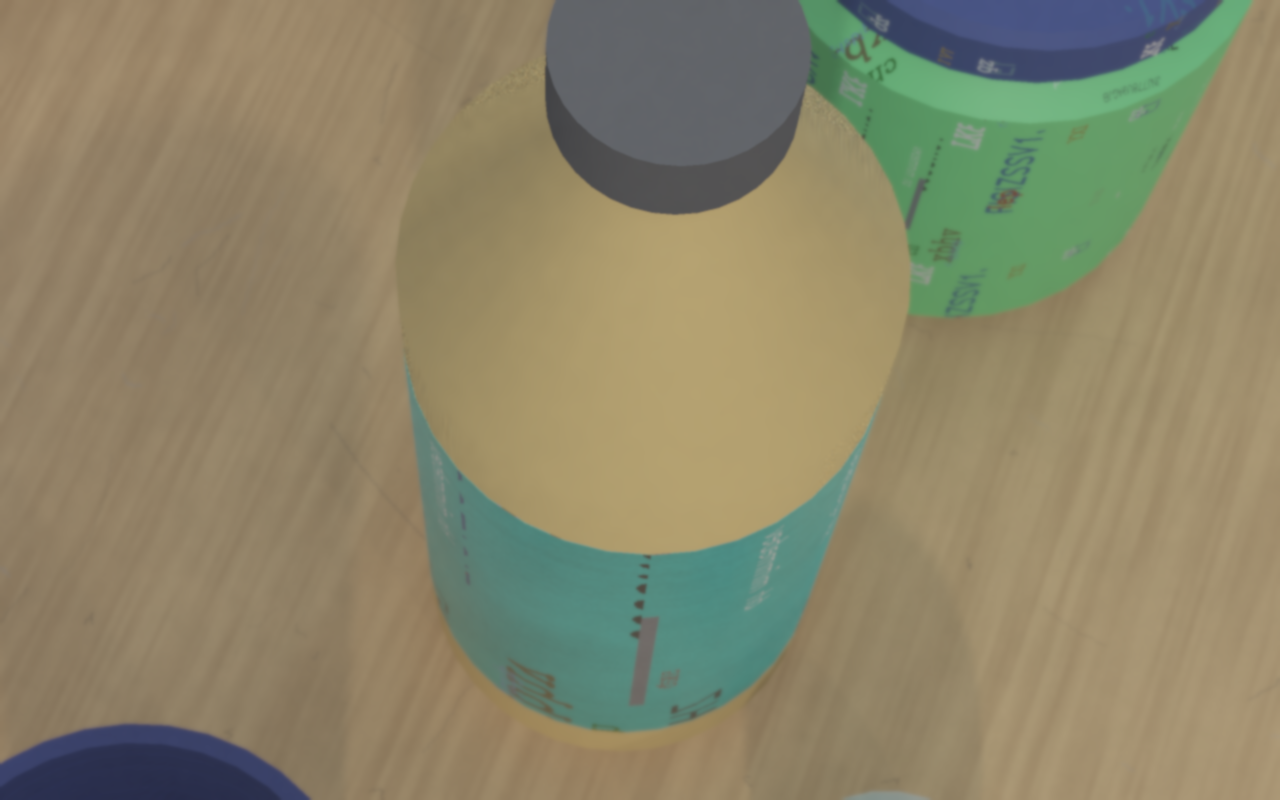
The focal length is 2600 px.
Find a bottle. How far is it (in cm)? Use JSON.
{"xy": [643, 361], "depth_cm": 32.2}
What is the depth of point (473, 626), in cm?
43.4
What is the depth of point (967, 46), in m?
0.406
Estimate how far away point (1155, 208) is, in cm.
51.3
